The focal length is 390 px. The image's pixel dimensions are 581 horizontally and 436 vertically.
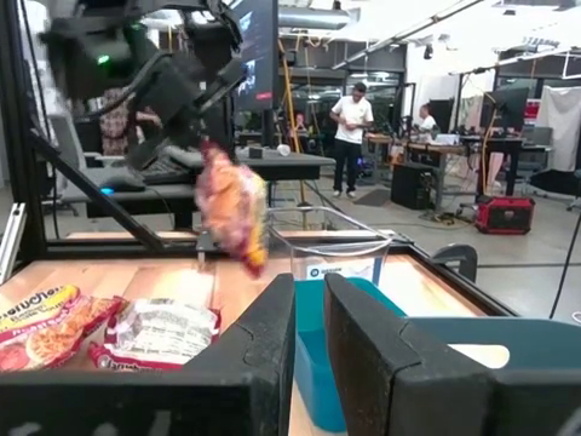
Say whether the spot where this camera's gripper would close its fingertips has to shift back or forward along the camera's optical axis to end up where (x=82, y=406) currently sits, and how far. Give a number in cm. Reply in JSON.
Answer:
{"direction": "back", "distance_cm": 7.5}

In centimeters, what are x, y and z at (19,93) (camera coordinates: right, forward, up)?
(-44.3, 61.9, 20.3)

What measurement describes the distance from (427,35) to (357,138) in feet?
5.96

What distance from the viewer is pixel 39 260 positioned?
0.67 m

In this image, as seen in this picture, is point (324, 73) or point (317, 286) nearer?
point (317, 286)

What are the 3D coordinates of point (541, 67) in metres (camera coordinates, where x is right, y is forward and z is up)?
(3.219, 5.106, 1.933)

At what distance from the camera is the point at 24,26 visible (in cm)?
62.0

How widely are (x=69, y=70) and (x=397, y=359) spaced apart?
0.45 m

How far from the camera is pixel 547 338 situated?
0.34m

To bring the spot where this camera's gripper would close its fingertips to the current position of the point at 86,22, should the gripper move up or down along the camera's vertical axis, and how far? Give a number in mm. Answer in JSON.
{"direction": "up", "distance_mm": 214}

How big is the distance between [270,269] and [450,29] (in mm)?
5540

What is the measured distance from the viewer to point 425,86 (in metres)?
5.35

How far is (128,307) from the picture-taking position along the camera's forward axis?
1.411ft

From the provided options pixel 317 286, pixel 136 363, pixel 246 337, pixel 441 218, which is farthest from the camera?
pixel 441 218

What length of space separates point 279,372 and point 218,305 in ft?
1.65

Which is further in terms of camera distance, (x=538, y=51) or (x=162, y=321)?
(x=538, y=51)

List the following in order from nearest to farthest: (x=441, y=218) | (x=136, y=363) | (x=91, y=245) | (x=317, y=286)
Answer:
(x=136, y=363) → (x=317, y=286) → (x=91, y=245) → (x=441, y=218)

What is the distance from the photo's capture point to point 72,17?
0.38 meters

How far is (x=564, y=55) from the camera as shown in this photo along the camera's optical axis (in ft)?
16.52

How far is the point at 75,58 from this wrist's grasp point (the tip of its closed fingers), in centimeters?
39.9

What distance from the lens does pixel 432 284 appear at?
2.114 ft

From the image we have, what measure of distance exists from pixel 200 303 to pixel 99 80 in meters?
0.31

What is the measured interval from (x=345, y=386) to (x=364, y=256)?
1.359 feet

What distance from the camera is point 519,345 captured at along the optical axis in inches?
13.43

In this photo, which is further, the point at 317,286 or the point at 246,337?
the point at 317,286

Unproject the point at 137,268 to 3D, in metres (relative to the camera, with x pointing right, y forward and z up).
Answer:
(-0.264, 0.663, -0.087)

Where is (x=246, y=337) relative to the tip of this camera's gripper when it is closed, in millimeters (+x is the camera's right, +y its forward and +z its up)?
(-14, -41, -2)
